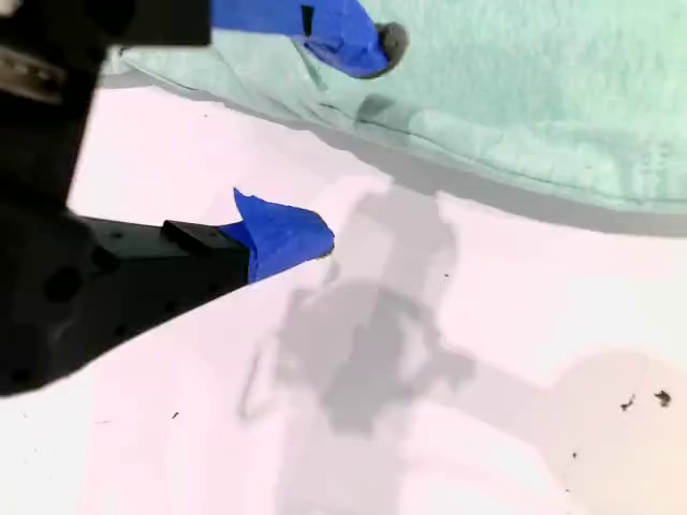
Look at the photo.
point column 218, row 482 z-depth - 17.9 cm
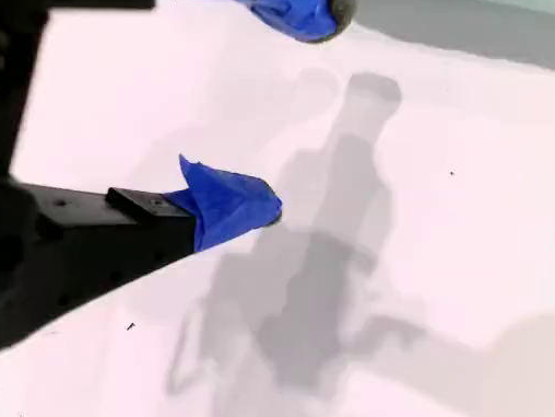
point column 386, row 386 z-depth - 12.7 cm
